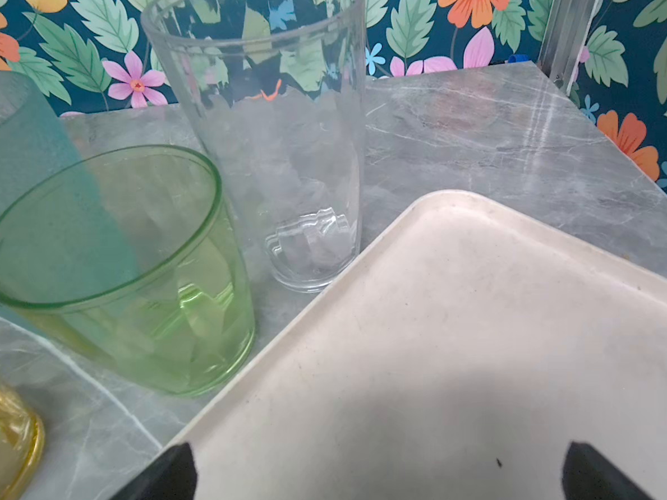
<question>Spatially speaking, is the gripper on the right-hand side of the tray at (491, 342)? (Y/N)</question>
<answer>N</answer>
<question>Advancing 200 mm: do the gripper fingertips stop short of the tray at (491, 342)? (Y/N)</question>
<answer>N</answer>
